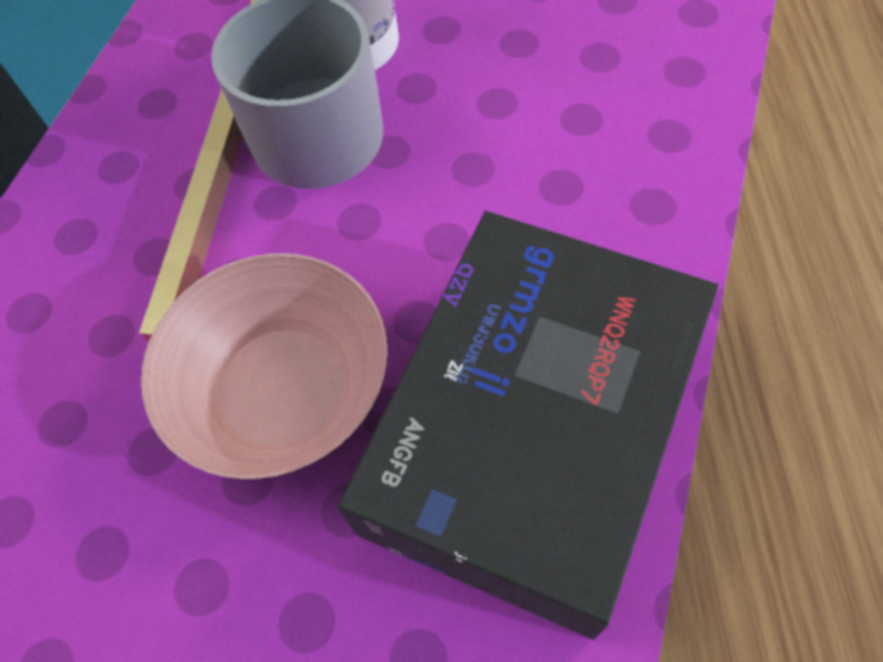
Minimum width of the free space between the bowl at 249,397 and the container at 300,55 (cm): 5 centimeters
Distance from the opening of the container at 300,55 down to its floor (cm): 4 centimeters
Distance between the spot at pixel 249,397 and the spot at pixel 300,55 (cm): 16 centimeters
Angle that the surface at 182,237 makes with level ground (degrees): 0 deg
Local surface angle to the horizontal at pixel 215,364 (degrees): 49 deg
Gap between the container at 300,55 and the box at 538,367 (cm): 7 centimeters
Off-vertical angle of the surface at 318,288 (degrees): 37 deg
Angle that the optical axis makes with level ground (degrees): 62 deg
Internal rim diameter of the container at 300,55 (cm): 6 centimeters
